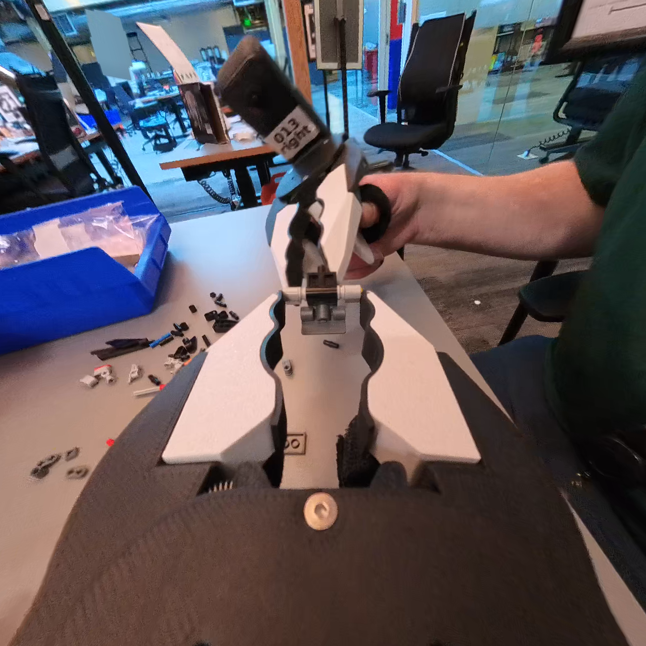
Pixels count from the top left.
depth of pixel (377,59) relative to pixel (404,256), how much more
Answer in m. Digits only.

2.47

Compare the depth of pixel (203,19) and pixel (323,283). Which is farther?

pixel (203,19)

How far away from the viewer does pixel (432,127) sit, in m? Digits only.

1.95

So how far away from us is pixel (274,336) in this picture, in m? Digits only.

0.10

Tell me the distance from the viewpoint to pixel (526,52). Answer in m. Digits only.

3.14

